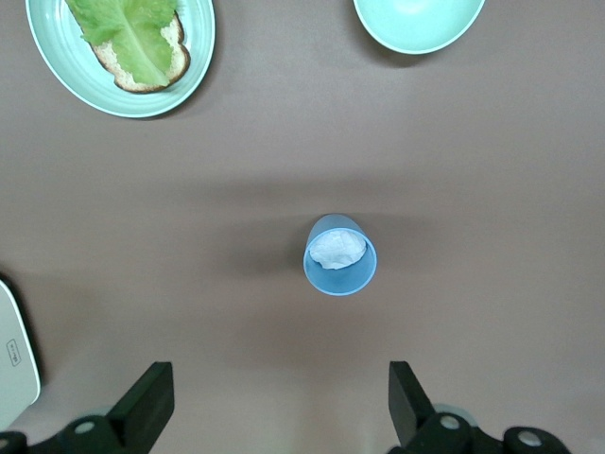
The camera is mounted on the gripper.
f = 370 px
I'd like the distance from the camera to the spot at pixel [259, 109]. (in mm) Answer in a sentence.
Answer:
The spot at pixel [259, 109] is at a depth of 443 millimetres.
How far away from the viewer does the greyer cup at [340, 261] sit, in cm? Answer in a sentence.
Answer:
The greyer cup at [340, 261] appears at a camera distance of 45.2 centimetres.
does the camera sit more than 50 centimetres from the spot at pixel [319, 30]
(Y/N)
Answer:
N
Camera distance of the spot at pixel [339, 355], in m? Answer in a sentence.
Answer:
The camera is separated from the spot at pixel [339, 355] by 0.550 metres.
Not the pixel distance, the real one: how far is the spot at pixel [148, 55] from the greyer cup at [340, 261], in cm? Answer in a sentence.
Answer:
Taking depth into account, the spot at pixel [148, 55] and the greyer cup at [340, 261] are 31.3 centimetres apart.
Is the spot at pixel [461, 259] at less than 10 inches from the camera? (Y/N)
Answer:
N
